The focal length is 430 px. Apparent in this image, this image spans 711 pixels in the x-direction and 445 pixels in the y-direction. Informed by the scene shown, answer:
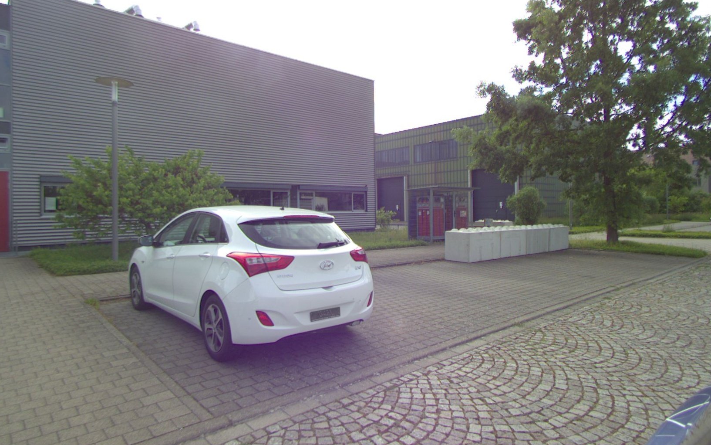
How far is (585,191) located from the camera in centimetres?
1735

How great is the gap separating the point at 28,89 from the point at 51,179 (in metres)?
2.97

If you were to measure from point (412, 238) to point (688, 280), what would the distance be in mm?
8737

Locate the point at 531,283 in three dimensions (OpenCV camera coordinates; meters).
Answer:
(3.39, 1.12, 8.60)

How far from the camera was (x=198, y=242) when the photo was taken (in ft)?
15.5

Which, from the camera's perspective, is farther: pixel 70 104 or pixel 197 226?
pixel 70 104

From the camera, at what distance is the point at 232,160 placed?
18.9 m

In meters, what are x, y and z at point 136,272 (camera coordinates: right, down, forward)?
(-3.16, 0.70, 6.12)

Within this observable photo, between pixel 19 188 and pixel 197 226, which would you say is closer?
pixel 197 226

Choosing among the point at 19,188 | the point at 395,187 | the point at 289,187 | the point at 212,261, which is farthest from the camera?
the point at 395,187

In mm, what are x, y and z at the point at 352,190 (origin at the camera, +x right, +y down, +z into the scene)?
(-157, -1734, 23930)

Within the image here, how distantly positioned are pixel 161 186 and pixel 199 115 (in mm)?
6526

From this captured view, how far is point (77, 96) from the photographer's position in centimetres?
1475

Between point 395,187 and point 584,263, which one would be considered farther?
point 395,187

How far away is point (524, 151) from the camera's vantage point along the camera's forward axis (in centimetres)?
1644

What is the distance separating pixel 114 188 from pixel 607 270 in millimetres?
12067

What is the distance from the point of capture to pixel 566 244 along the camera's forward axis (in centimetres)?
1598

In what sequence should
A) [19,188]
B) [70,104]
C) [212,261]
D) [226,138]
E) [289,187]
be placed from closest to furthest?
[212,261], [19,188], [70,104], [226,138], [289,187]

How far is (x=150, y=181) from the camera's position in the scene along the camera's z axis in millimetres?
12800

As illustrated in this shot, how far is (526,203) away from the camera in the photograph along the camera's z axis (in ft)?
97.3

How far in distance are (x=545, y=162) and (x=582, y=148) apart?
289 cm

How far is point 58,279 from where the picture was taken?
8016mm

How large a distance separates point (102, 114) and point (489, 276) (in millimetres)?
14386
